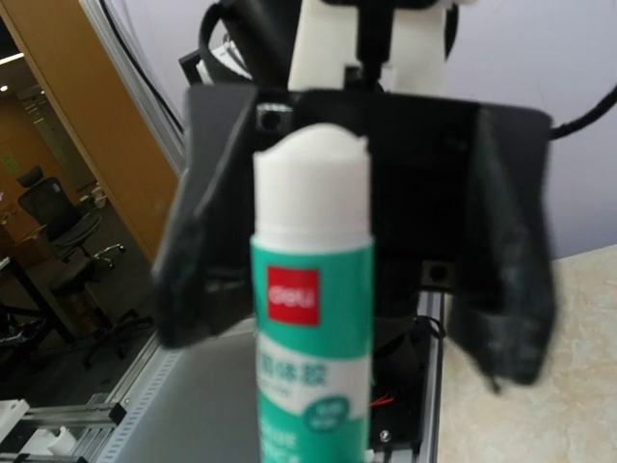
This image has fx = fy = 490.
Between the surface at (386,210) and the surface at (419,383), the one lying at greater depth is the surface at (419,383).
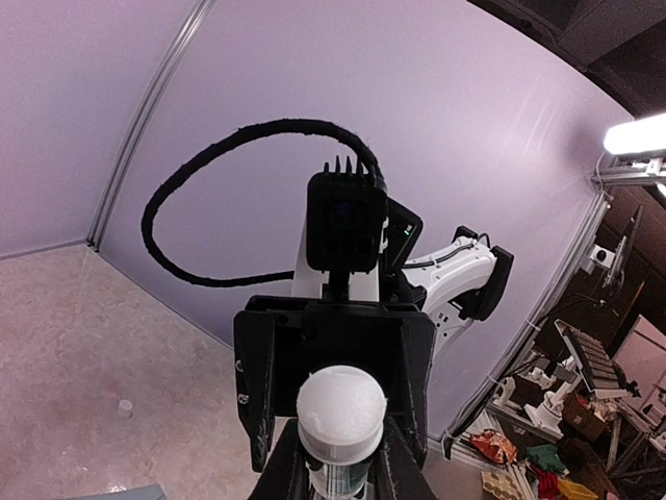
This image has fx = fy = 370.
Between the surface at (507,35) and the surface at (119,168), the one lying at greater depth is the surface at (119,168).
